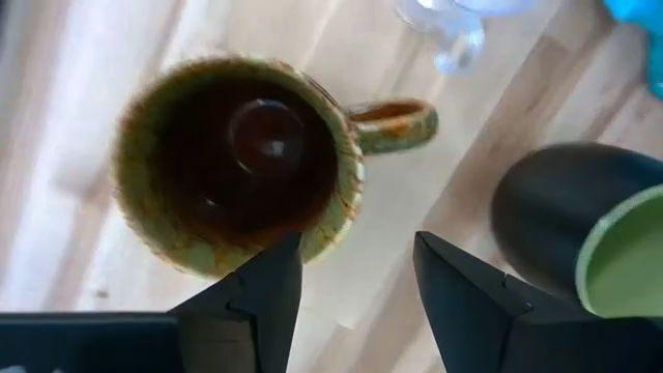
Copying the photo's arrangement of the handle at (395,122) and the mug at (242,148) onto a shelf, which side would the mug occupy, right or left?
Left

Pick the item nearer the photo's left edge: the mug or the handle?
The mug

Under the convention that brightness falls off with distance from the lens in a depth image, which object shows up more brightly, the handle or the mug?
The handle

